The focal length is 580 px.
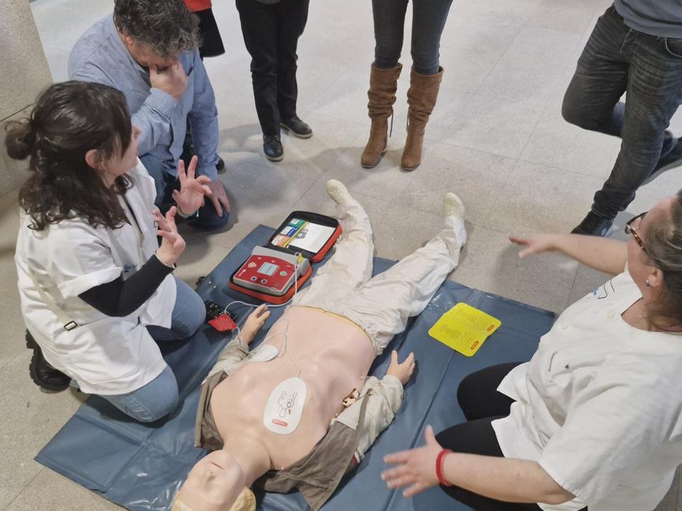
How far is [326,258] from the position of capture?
97.4 inches

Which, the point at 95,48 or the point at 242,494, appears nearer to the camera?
the point at 242,494

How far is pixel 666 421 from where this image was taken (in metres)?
1.08

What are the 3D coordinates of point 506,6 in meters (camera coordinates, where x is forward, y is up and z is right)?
(4.72, 1.96, 1.30)

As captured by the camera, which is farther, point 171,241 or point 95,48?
point 95,48

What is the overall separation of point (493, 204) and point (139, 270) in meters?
1.80

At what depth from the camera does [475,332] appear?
213cm

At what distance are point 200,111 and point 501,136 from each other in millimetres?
1674

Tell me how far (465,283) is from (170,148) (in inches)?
51.3

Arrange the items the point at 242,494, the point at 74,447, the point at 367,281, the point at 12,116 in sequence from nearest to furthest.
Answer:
the point at 242,494
the point at 74,447
the point at 367,281
the point at 12,116

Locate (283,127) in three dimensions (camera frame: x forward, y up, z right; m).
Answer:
(3.33, 0.72, -0.33)

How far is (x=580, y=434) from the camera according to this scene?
110cm

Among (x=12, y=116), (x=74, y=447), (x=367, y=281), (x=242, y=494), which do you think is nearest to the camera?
(x=242, y=494)

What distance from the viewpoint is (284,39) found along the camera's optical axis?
2.85 m

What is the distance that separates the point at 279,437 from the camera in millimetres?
1630

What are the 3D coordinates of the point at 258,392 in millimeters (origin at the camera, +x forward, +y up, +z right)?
(1707, -405, -244)

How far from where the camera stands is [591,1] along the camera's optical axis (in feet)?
15.7

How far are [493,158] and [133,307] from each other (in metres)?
2.18

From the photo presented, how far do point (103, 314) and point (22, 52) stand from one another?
1660 mm

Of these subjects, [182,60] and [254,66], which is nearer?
[182,60]

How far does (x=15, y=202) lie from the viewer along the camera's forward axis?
2.80 metres

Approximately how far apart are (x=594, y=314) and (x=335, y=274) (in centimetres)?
106

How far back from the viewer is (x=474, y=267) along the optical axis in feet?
8.06
